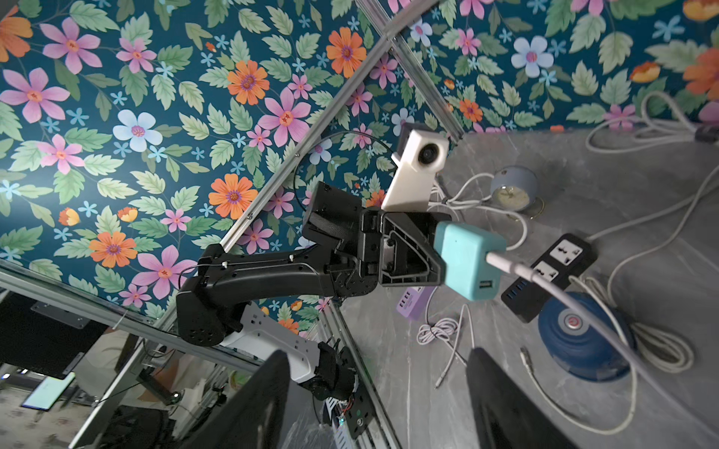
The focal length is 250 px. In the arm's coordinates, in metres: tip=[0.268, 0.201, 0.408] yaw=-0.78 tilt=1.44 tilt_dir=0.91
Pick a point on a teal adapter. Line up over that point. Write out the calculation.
Teal adapter: at (463, 242)
Going straight down, the gripper lands: below the picture
Gap right in the picture: about 0.036 m
Gap up in the picture: about 0.074 m
Picture right, in the arm's axes = (cos(yaw), sin(yaw)) = (cos(-0.78), sin(-0.78)) = (0.711, -0.703)
Picture up, in the arm's axes = (-sin(yaw), cos(yaw)) = (0.703, 0.711)
Move = gap right * picture right + gap up * picture up = 0.036 * (0.711, -0.703) + 0.074 * (0.703, 0.711) = (0.078, 0.027) m
New position = tip + move = (0.268, 0.201) + (0.078, 0.027) = (0.346, 0.228) m
Distance to move = sqrt(0.078^2 + 0.027^2) = 0.083 m
Already lined up (within 0.02 m)? 0.083 >= 0.02, so no
